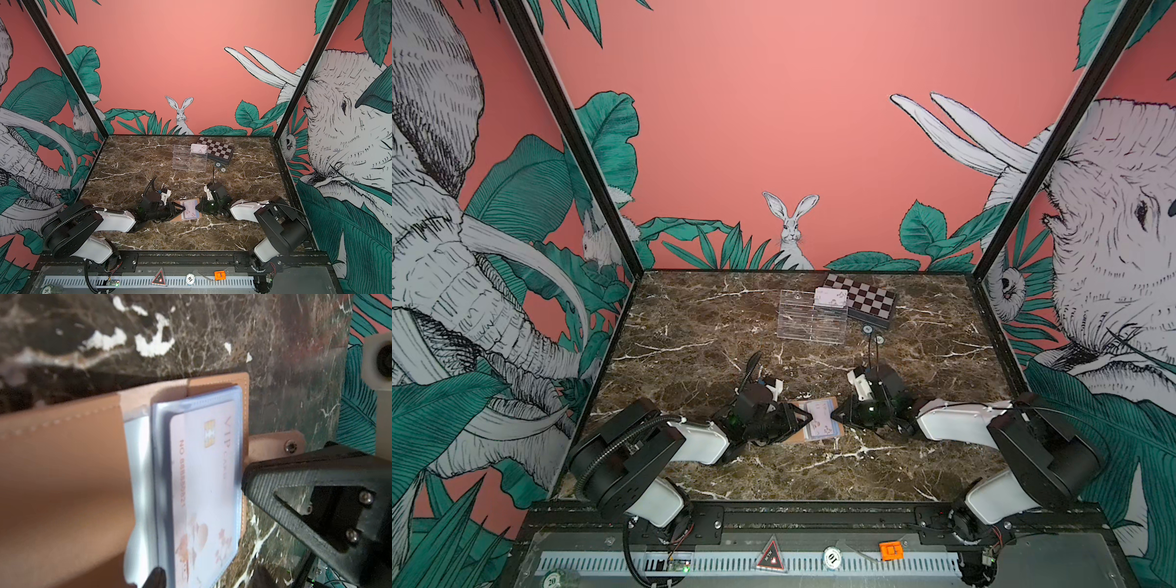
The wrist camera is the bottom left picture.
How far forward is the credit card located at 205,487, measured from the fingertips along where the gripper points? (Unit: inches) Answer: Approx. 1.6 in
